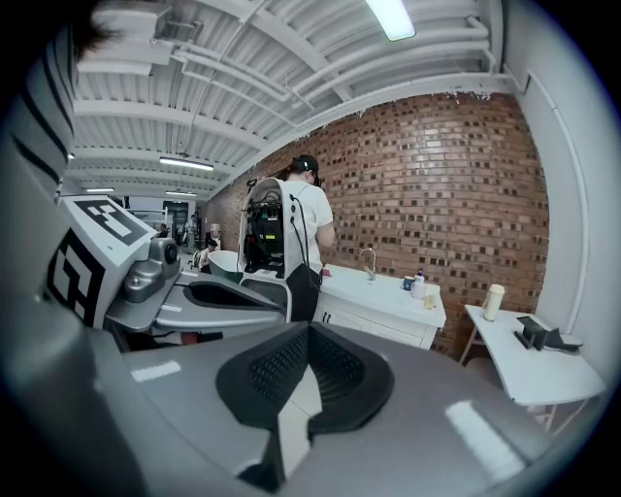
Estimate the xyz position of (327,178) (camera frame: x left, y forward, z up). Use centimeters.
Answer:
(-16.5, 142.5, 72.6)

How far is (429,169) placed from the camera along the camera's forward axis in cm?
83.4

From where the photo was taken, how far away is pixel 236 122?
183.7 centimetres

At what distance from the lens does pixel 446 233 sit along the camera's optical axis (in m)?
0.798

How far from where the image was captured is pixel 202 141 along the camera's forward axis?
217.9cm

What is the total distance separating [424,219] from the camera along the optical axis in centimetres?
89.7

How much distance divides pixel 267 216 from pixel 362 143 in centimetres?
118.4

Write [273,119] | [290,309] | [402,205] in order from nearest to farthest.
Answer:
1. [290,309]
2. [402,205]
3. [273,119]

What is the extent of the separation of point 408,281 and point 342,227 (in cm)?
73.2

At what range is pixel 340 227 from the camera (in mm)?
1364

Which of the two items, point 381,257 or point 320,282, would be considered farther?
point 381,257

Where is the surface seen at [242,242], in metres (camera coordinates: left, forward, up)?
(0.330, 0.657, 0.029)

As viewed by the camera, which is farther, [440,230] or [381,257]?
[381,257]

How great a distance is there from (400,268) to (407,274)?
6.8cm

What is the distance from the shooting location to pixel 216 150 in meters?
2.606

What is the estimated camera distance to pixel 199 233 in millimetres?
3709

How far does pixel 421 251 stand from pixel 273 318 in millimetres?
1154
